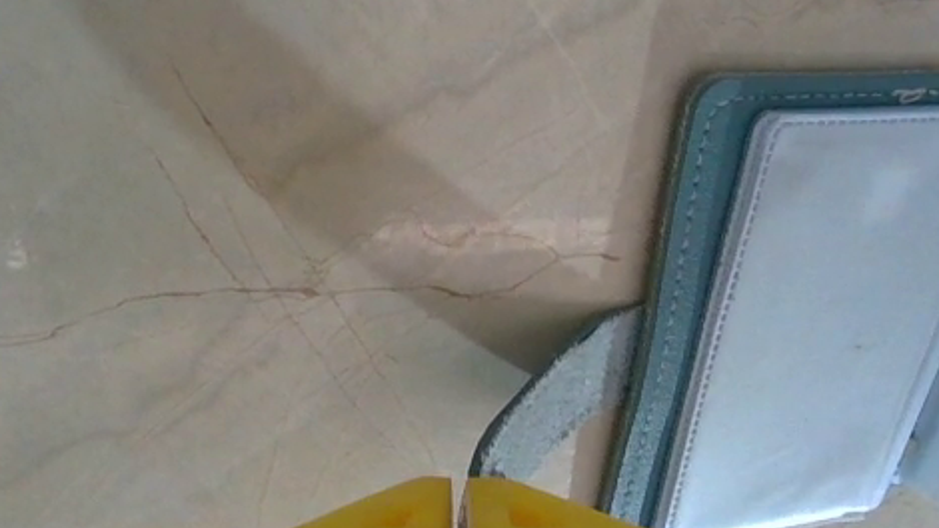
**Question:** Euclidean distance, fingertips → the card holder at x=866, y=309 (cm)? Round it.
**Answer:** 9

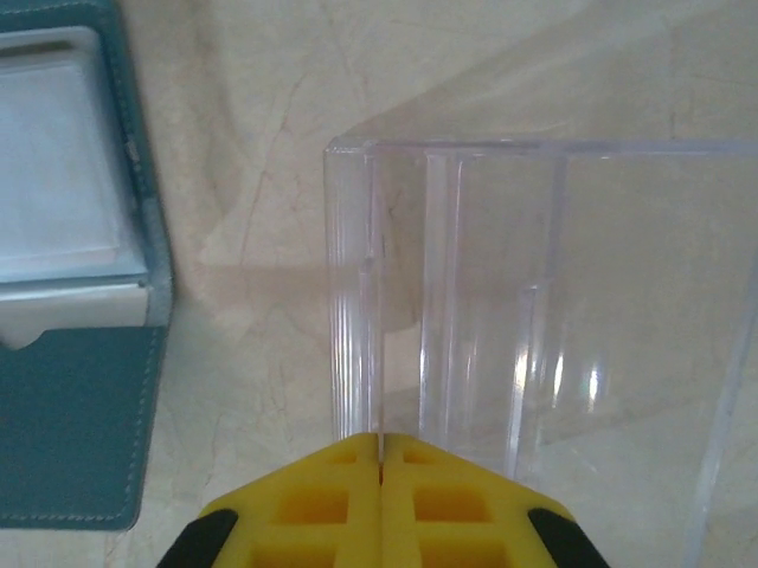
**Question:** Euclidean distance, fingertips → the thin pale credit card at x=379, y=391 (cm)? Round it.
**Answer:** 6

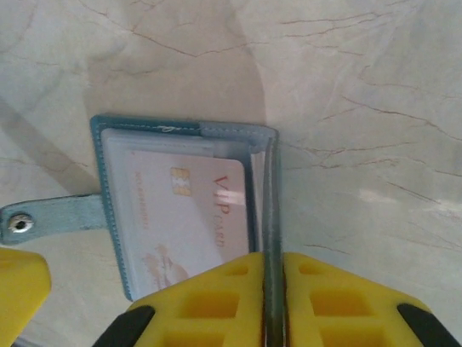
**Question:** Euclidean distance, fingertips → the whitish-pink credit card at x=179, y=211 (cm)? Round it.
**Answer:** 5

